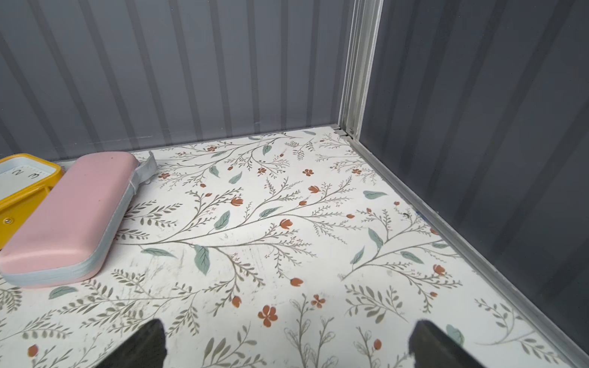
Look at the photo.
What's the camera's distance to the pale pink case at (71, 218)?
Around 9.3 in
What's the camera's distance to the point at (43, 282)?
Around 8.6 in
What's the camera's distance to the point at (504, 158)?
Around 11.5 in
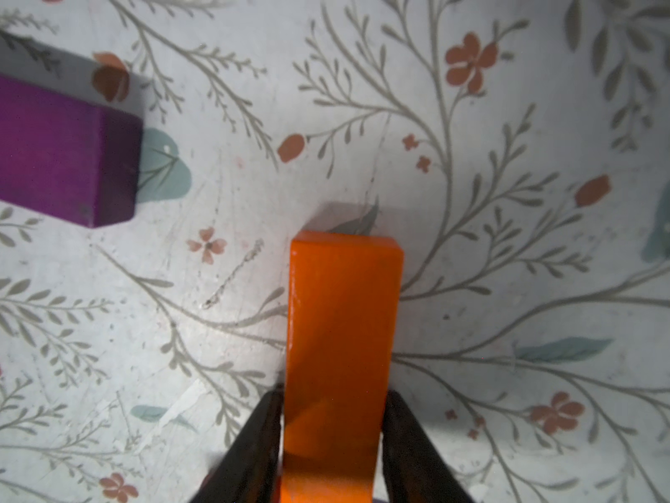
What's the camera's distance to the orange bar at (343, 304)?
Around 3.0 in
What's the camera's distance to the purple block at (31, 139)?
Around 2.7 in
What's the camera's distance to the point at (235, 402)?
Around 3.9 in
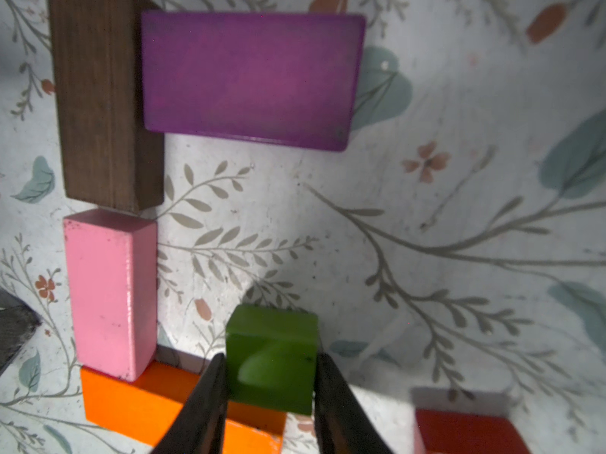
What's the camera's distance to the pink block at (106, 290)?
Around 3.4 in
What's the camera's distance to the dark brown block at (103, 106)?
Around 2.8 in
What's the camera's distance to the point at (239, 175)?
Around 3.4 in
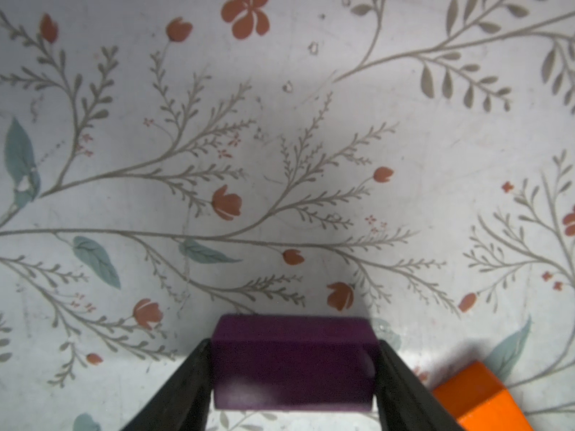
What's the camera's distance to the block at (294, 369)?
Around 3.4 in
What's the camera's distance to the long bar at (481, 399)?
Around 3.5 in
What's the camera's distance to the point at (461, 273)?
Around 3.7 in
